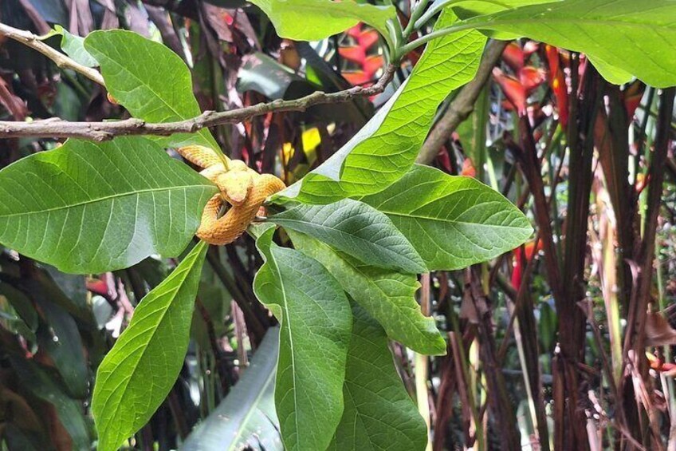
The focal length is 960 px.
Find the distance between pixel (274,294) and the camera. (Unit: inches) 30.6 in
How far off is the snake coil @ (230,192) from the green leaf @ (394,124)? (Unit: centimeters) 14.6 cm
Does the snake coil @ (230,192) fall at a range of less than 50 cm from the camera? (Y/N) N
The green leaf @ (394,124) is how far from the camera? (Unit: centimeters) 74.1 cm
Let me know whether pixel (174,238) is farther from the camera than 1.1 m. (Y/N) N
